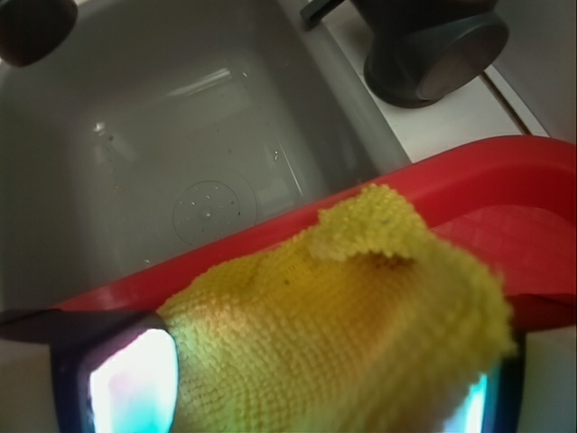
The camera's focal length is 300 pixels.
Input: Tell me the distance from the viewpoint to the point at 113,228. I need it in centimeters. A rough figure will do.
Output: About 17 centimetres.
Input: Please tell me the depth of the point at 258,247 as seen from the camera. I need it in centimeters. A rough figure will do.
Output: About 8 centimetres.
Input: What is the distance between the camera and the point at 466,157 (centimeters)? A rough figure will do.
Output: About 9 centimetres.
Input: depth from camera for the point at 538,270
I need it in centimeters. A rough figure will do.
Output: About 9 centimetres.
